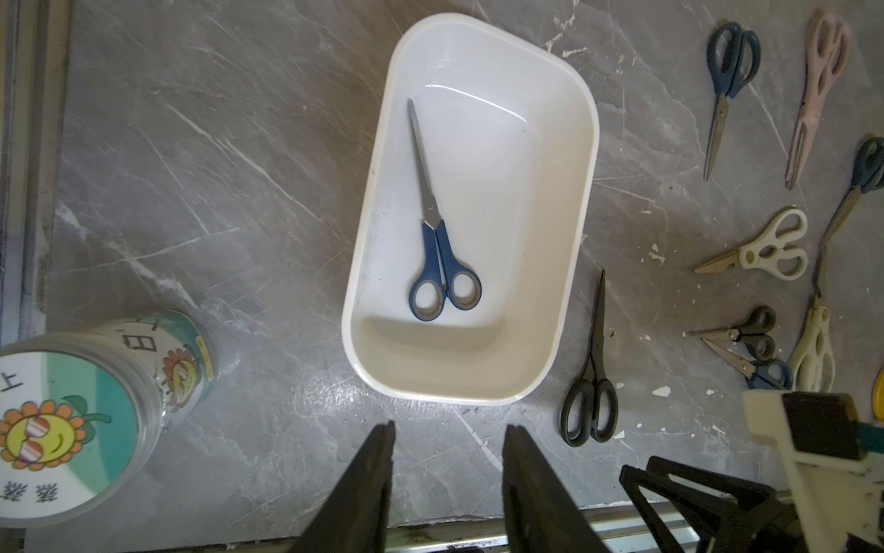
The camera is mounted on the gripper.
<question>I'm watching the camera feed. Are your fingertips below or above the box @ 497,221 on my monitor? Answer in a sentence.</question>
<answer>In the photo, the fingertips are below the box @ 497,221.</answer>
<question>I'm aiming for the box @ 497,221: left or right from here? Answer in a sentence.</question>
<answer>I'd say right.</answer>
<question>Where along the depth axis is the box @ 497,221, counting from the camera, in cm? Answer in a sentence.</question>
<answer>I'd say 29.1 cm.</answer>
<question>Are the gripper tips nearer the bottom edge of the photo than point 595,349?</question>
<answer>Yes.</answer>
